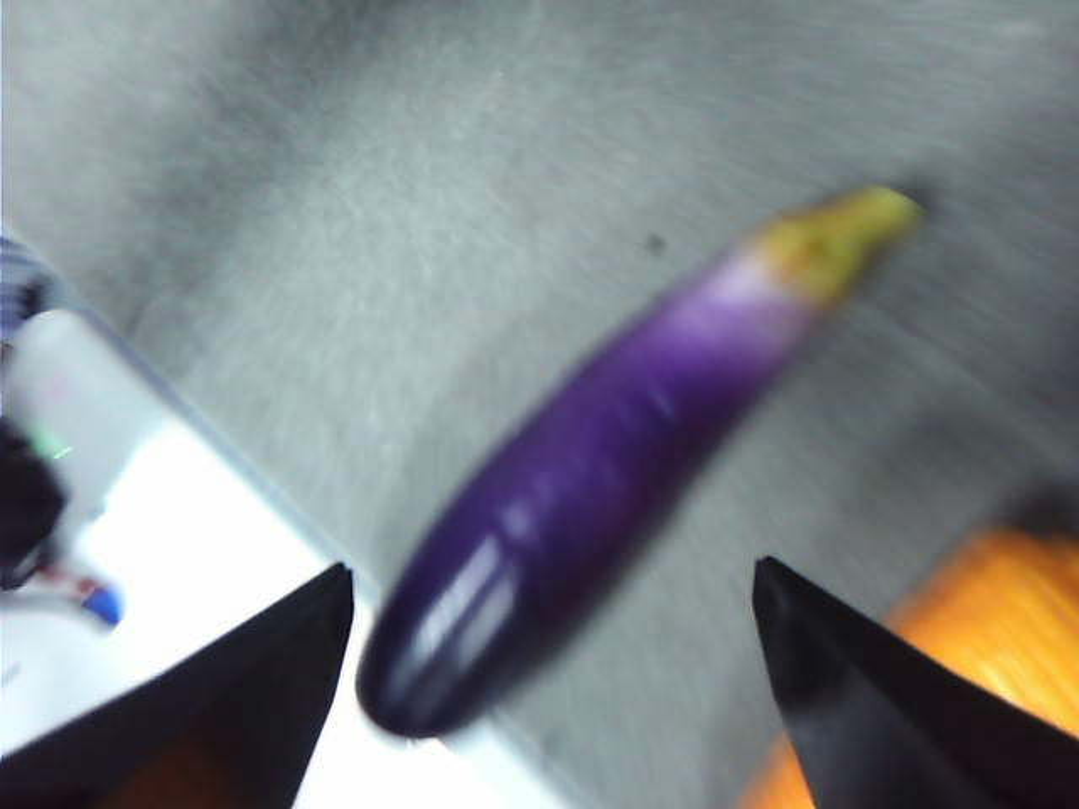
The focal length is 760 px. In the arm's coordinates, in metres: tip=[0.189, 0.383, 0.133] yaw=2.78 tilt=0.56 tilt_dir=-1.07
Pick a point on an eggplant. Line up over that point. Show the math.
Eggplant: pixel (607, 464)
Going straight down, the gripper lands at: (710, 504)
Offset right in the picture ≈ -0.022 m
Offset up in the picture ≈ 0.012 m
Picture right, in the arm's axes = (cos(yaw), sin(yaw)) = (cos(2.78), sin(2.78)) = (-0.935, 0.354)
Picture up, in the arm's axes = (-sin(yaw), cos(yaw)) = (-0.354, -0.935)
Move = offset right × picture right + offset up × picture up = -0.022 × (-0.935, 0.354) + 0.012 × (-0.354, -0.935) = (0.016, -0.019) m
New position = tip + move = (0.189, 0.383) + (0.016, -0.019) = (0.205, 0.364) m
Distance to move = √(0.016² + (-0.019)²) = 0.025 m
Lined up already (within 0.02 m)? 0.025 ≥ 0.02, so no
